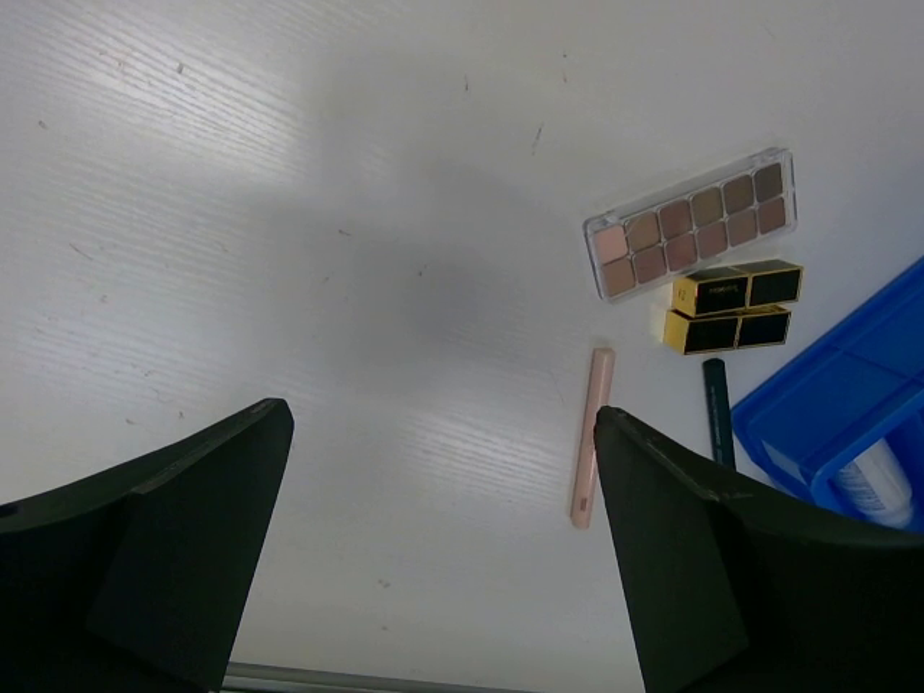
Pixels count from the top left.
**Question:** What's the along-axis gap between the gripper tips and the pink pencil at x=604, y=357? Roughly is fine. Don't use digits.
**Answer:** Six inches

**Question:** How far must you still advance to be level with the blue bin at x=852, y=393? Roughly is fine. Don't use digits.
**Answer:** Five inches

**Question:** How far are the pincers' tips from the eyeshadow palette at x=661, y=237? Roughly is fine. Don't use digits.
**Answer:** Nine inches

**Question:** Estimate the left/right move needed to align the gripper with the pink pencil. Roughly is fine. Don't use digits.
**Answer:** Right: four inches

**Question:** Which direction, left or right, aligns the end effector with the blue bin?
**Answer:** Right

